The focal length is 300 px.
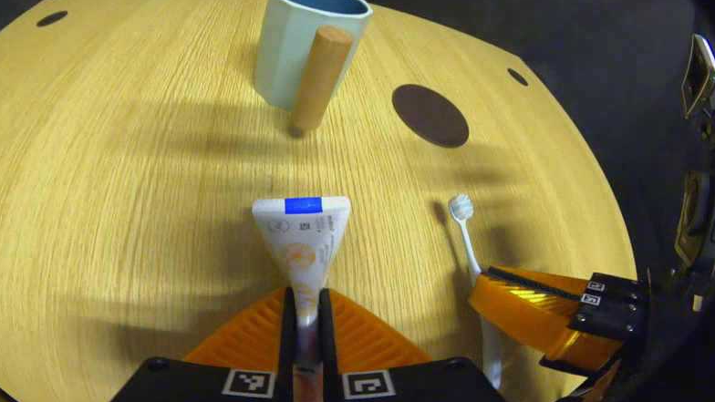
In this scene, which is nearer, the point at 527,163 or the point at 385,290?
the point at 385,290

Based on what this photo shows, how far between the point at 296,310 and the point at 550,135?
1.724 ft

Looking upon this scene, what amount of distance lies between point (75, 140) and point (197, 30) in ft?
0.708

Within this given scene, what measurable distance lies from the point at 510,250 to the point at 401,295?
0.139m

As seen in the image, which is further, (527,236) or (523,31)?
(523,31)

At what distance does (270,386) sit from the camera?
0.067 metres

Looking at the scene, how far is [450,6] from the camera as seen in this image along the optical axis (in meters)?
0.431

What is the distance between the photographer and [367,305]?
7.52 inches

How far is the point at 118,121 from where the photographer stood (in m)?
0.174

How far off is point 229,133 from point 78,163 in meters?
0.132

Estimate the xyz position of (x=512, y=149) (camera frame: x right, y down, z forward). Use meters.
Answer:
(0.216, -0.072, 0.354)

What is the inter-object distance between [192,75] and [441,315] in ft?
1.080

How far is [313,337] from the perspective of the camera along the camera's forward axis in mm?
114

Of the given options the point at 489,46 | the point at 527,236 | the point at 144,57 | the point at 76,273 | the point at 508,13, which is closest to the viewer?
the point at 76,273

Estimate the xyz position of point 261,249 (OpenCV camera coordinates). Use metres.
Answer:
(-0.062, 0.037, 0.182)

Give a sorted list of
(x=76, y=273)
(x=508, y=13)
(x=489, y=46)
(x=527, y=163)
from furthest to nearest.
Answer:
(x=489, y=46), (x=508, y=13), (x=527, y=163), (x=76, y=273)

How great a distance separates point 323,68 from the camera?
6.67 inches

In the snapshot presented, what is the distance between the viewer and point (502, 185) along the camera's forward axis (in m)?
0.307

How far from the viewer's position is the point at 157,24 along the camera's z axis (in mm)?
237

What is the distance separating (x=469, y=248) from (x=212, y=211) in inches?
7.88

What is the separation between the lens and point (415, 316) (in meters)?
0.200

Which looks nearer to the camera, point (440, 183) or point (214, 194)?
point (214, 194)

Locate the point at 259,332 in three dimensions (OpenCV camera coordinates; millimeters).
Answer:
(-36, 62, 103)
